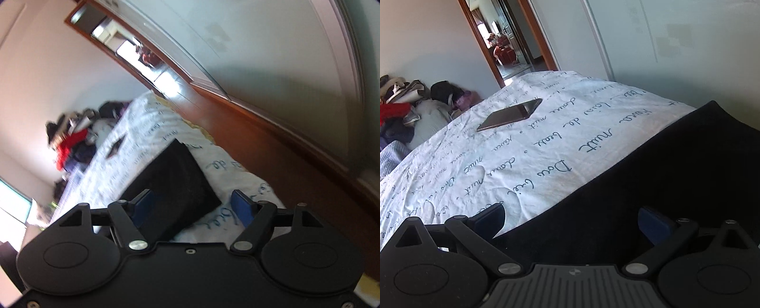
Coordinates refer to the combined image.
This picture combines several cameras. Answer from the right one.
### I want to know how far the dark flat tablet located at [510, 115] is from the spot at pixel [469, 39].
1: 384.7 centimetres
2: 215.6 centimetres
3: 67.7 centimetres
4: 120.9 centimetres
2

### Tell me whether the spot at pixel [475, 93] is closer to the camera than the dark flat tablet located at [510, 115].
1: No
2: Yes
1

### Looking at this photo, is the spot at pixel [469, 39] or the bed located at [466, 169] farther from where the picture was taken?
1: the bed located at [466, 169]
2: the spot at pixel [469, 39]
2

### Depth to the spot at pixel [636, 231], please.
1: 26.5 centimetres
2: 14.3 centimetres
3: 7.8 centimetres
2

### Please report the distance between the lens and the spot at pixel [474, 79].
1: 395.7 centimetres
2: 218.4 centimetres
2

